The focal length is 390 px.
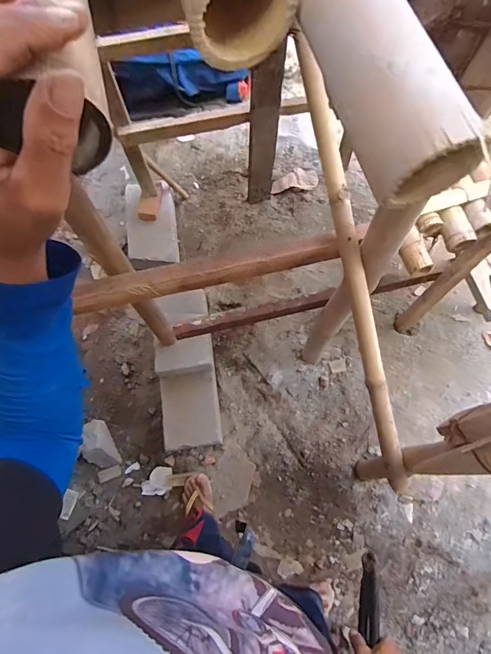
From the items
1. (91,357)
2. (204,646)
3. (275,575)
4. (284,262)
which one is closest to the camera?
(204,646)

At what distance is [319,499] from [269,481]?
0.180m

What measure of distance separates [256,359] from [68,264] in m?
1.200

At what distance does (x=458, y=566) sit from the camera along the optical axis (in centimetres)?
123.5

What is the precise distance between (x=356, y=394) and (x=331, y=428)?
0.149 meters

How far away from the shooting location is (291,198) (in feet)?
5.493

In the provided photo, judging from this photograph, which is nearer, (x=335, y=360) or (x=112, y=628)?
(x=112, y=628)

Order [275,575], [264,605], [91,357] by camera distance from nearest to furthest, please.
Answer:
[264,605] < [275,575] < [91,357]

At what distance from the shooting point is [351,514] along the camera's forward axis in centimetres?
128.7

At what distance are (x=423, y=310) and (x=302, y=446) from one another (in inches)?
24.26

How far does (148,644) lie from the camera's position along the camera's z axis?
0.269 metres

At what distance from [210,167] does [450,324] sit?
1.216m

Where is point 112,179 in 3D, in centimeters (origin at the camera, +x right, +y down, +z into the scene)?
(-63.6, -71.0, 186.0)

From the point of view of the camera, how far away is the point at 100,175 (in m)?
1.931

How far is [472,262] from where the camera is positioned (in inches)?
39.66

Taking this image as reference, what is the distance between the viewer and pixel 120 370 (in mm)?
1606

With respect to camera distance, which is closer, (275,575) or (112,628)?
(112,628)

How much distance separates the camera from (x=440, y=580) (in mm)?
1237

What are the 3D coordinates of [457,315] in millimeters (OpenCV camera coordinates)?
(789, -42, 1445)

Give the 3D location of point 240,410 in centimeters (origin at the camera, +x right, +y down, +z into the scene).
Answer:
(-1.8, 31.3, 144.5)

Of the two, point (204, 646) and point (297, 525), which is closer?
point (204, 646)

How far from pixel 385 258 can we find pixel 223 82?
1.430 meters

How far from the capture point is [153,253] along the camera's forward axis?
1670mm
